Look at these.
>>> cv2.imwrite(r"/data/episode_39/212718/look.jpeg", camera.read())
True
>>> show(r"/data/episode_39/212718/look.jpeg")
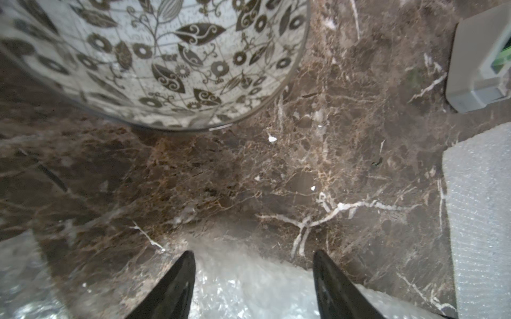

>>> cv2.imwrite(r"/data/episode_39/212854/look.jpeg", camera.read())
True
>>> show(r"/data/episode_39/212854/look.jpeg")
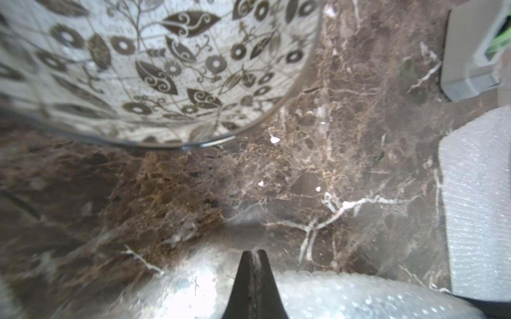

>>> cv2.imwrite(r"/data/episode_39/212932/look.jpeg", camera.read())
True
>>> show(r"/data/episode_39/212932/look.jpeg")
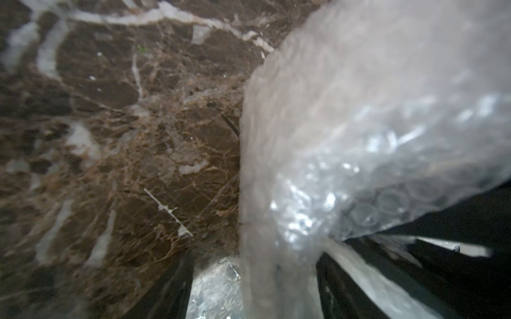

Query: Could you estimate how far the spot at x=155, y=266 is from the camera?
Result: By my estimate, the spot at x=155, y=266 is 9 centimeters from the camera.
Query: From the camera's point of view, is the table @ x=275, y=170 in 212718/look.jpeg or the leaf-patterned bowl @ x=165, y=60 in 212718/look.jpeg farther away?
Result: Seen from the camera, of the leaf-patterned bowl @ x=165, y=60 in 212718/look.jpeg and the table @ x=275, y=170 in 212718/look.jpeg the further one is the table.
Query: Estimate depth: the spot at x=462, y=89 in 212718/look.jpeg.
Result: In camera coordinates, the spot at x=462, y=89 in 212718/look.jpeg has a depth of 23 centimeters.
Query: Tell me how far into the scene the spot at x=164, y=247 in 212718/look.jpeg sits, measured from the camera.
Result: From where the picture was taken, the spot at x=164, y=247 in 212718/look.jpeg is about 11 centimeters away.
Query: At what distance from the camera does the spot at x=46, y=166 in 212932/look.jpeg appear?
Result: Looking through the camera, the spot at x=46, y=166 in 212932/look.jpeg is about 7 centimeters away.
